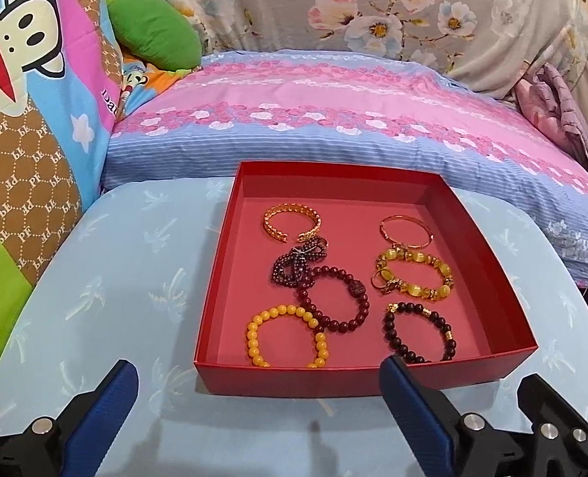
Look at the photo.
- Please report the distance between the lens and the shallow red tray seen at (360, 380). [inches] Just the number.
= 6.5
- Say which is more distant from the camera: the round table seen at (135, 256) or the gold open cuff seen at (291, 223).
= gold open cuff
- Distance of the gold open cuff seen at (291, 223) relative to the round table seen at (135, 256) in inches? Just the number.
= 6.5
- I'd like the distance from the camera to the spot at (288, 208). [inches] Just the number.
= 13.3
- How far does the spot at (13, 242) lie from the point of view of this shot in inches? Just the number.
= 8.6
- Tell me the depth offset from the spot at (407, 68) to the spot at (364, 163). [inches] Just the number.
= -19.4
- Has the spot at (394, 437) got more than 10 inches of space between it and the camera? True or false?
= False.
